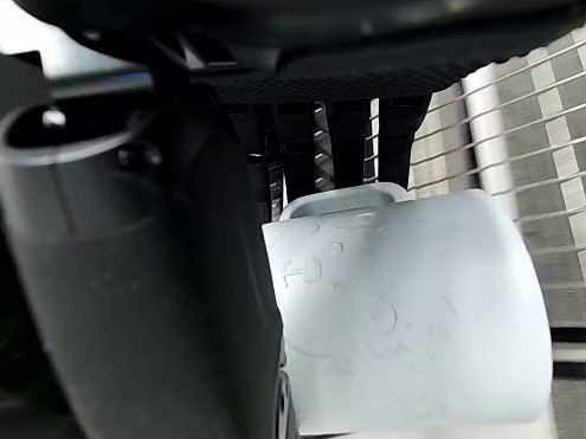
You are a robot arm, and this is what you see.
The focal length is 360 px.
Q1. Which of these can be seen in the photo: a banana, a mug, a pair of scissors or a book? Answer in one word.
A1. Mug

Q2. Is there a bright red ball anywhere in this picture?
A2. No, there isn't.

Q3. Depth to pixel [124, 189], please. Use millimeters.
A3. 44 millimeters

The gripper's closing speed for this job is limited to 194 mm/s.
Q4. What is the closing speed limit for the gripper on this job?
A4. The gripper's closing speed is limited to 194 mm/s.

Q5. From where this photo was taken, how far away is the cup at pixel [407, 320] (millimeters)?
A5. 91 millimeters

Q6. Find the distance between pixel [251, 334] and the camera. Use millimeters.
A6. 63 millimeters

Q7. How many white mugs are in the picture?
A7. There is one white mug.

